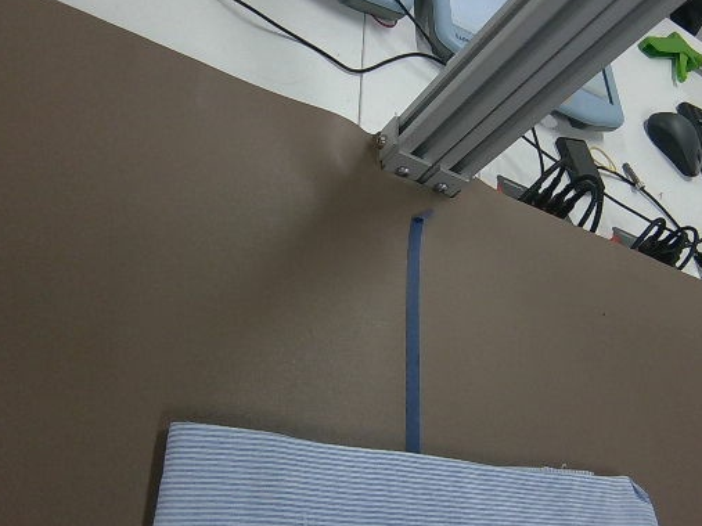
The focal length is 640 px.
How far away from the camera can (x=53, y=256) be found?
0.31 m

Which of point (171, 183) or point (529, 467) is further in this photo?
point (529, 467)

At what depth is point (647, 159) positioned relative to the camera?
873 mm

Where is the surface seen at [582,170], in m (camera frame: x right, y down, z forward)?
(0.270, -0.107, 0.739)

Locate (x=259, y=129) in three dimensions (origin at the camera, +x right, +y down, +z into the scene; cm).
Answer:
(-5.7, -8.4, 40.9)

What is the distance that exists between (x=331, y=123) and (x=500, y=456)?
0.24 meters

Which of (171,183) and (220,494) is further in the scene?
(171,183)

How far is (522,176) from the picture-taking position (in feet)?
2.29

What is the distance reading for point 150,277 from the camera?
0.33 meters

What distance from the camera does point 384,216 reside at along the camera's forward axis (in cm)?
42.8

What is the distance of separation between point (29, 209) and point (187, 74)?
135mm

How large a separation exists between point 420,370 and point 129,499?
17.8 cm

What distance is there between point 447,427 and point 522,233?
0.18 m

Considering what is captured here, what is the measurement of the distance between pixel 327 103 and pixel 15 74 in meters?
0.31

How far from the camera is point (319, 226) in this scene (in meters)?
0.40

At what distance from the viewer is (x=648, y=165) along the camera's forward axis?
0.87m

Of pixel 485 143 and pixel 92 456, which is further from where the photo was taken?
pixel 485 143

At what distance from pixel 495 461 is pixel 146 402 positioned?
208 millimetres

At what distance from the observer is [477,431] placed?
390mm

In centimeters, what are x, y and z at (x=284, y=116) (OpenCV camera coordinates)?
(-4.3, -9.5, 42.4)

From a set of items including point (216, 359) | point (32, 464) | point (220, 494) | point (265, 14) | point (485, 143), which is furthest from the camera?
point (265, 14)

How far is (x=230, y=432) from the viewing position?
0.31 m

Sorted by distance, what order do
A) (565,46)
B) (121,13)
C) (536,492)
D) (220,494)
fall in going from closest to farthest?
(220,494) < (565,46) < (536,492) < (121,13)
